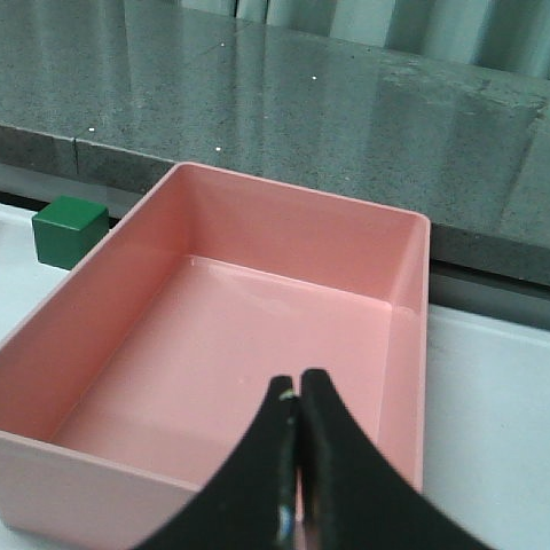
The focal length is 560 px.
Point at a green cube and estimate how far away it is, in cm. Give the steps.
Pixel: (71, 224)
Endpoints: (38, 257), (92, 203)
Span in the image = √((92 − 38)² + (257 − 203)²) = 76 px
Real span ≈ 7.2 cm
Distance from the camera = focal length × real span / span in the image = 560 × 7.2 / 76 = 53.1 cm
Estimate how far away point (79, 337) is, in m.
0.39
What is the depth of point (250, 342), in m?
0.48
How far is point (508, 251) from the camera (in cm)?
51.1
